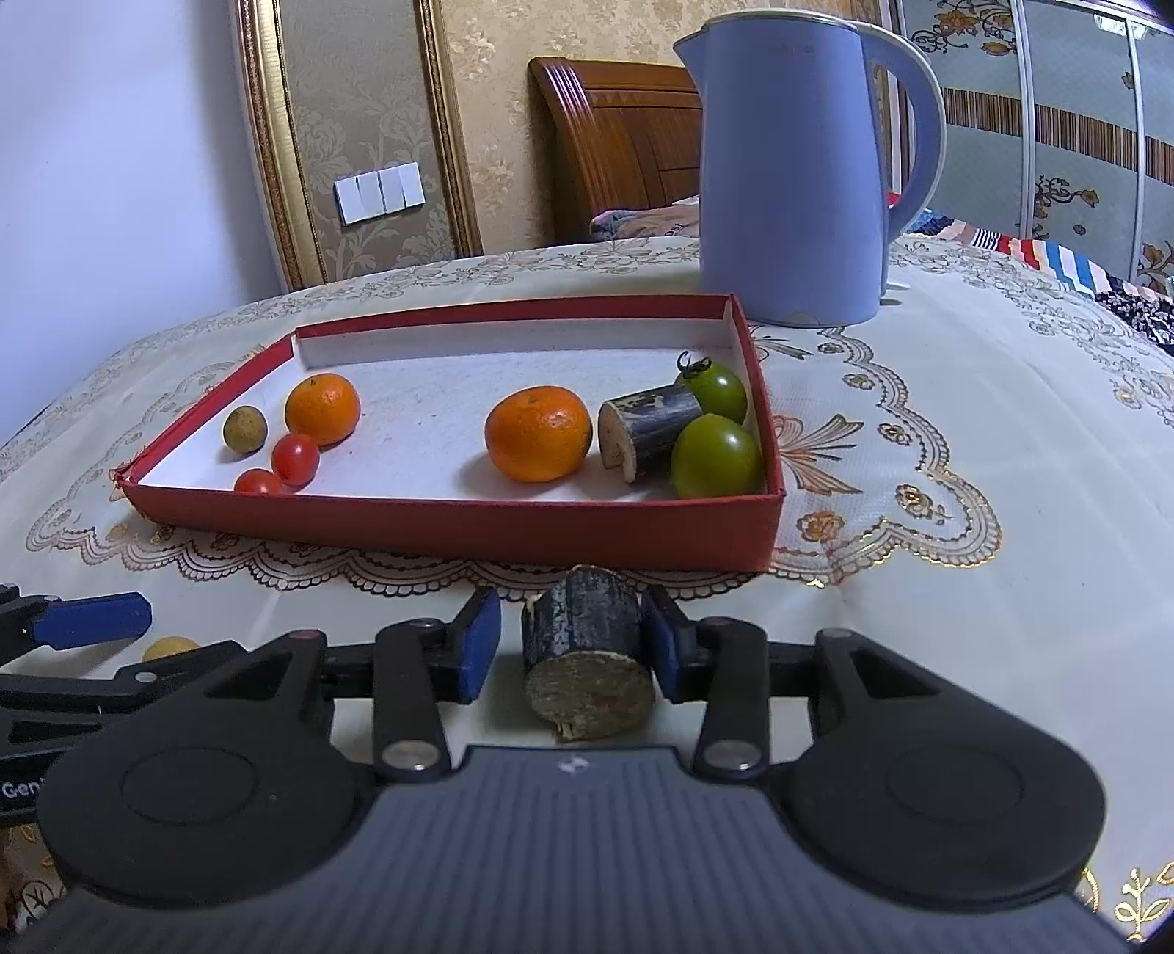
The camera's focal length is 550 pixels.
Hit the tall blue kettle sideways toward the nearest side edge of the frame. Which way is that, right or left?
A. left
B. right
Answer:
B
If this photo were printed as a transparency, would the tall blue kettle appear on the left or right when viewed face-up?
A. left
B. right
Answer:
B
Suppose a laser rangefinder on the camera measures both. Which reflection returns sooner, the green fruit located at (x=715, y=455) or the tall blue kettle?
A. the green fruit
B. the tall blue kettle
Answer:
A
